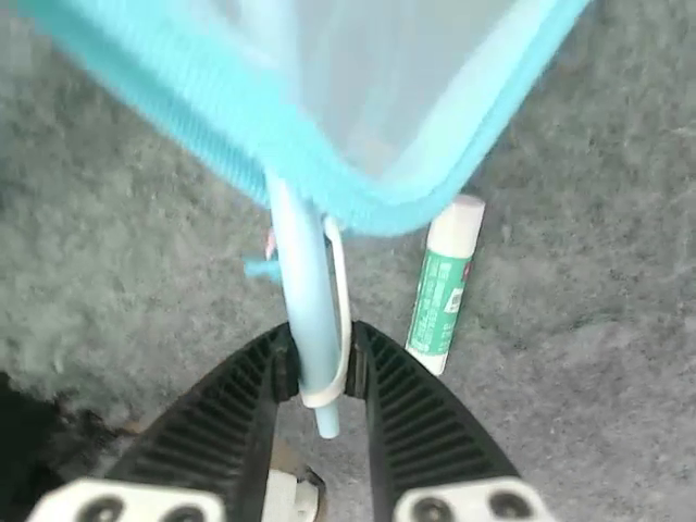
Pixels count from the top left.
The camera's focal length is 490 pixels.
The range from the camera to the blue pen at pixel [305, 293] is 11.8 centimeters.
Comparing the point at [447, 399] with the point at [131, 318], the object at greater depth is the point at [131, 318].
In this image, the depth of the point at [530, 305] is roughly 23.0 centimeters.
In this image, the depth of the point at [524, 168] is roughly 20.4 centimeters.
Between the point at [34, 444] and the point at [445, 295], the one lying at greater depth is the point at [34, 444].
